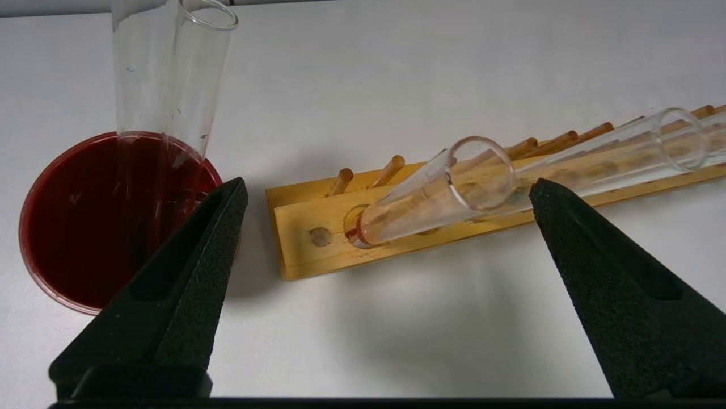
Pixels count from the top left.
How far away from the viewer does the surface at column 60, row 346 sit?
21.9 cm

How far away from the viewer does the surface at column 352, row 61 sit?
29.7 cm

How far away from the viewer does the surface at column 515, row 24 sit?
33.8 cm

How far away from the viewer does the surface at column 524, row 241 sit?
29.2 cm

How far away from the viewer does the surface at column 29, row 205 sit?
15.0 cm

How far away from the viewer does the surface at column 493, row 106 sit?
31.2 cm

